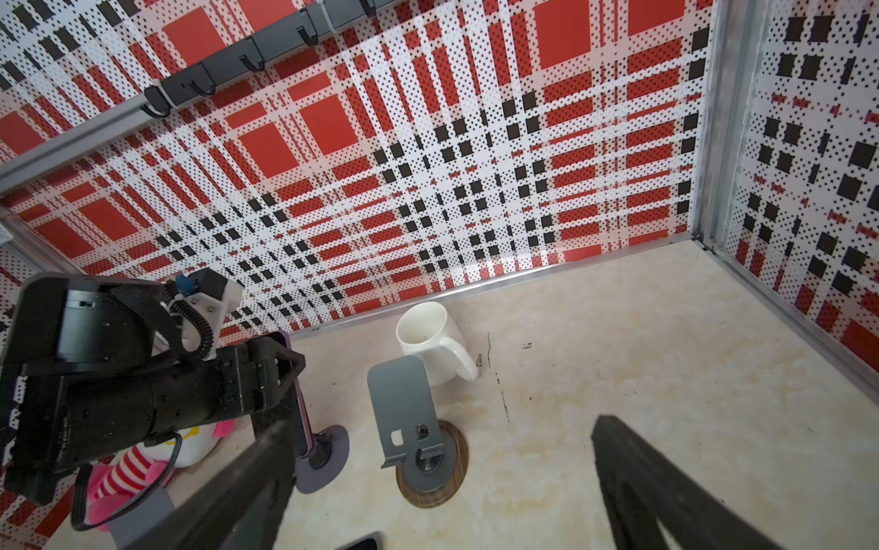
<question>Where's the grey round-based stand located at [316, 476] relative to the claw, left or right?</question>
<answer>Left.</answer>
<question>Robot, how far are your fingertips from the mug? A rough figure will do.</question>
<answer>33 centimetres.</answer>
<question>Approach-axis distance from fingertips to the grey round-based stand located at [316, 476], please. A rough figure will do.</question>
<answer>20 centimetres.</answer>
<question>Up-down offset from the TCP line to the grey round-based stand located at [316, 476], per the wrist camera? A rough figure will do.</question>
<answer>Down: 34 centimetres.</answer>
